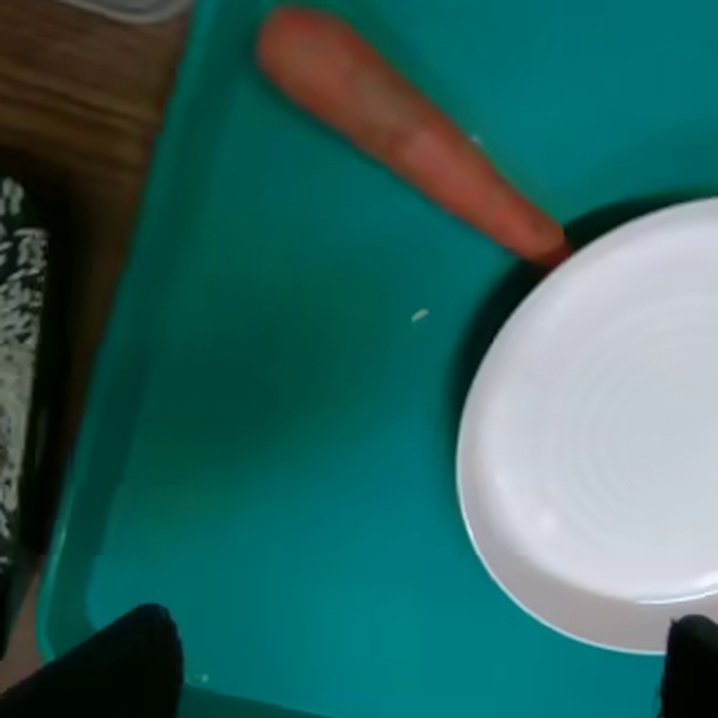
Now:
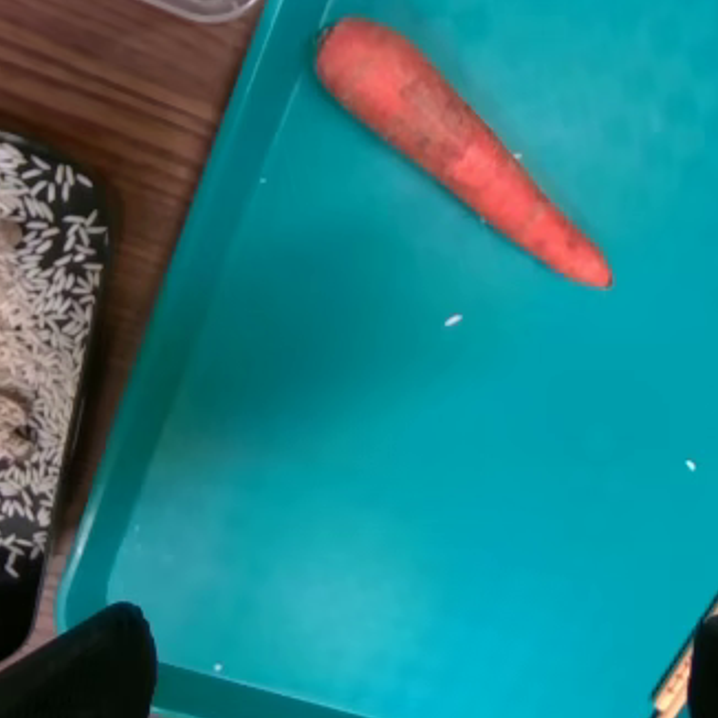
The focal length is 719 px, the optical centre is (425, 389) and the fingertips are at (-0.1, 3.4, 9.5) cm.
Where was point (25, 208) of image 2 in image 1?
out of view
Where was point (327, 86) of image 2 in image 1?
[268, 79]
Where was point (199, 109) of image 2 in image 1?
[141, 111]
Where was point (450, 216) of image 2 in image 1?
[406, 204]
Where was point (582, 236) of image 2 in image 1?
[546, 218]
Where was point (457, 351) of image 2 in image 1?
[423, 348]
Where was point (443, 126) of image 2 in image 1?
[391, 112]
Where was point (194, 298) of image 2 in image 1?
[150, 304]
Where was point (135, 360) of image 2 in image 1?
[94, 371]
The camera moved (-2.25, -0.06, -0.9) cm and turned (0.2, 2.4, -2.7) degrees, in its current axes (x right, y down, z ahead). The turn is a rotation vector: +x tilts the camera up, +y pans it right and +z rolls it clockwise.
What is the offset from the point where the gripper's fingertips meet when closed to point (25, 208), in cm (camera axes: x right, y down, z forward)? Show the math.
Match in image 1: out of view, so can't triangulate
Estimated depth ~ 24.1 cm
Right of the camera ~ -13.6 cm
Down from the camera ~ -6.1 cm
Offset = (right, down, depth) - fingertips = (-13.6, -6.1, 24.1) - (-0.1, 3.4, 9.5) = (-13.5, -9.5, 14.6) cm
Between the fingers? no
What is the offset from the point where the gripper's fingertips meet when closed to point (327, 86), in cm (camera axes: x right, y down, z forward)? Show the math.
Match in image 1: (268, 79)
Lens distortion: small
Without the rotation = (268, 79) rotated by (-0.2, -2.4, 2.7) degrees = (251, 71)
Parallax in x = 251 - 327 = -76 px
Pixels from centre = 251 - 425 = -174 px
Depth = (focal length * move right - pixels from centre * move ahead) / parallax = (719 * (-2.25) - (-174) * (-0.9)) / (-76) = (-1617.75 - 156.6) / (-76) = -1774.35 / (-76) = 23.3 cm
Right of the camera = (x - centre x) * depth / focal length = (327 - 425) * 23.3 / 719 = -3.2 cm
Down from the camera = (y - centre y) * depth / focal length = (86 - 389) * 23.3 / 719 = -9.8 cm
Offset = (right, down, depth) - fingertips = (-3.2, -9.8, 23.3) - (-0.1, 3.4, 9.5) = (-3.1, -13.2, 13.8) cm
Between the fingers? no
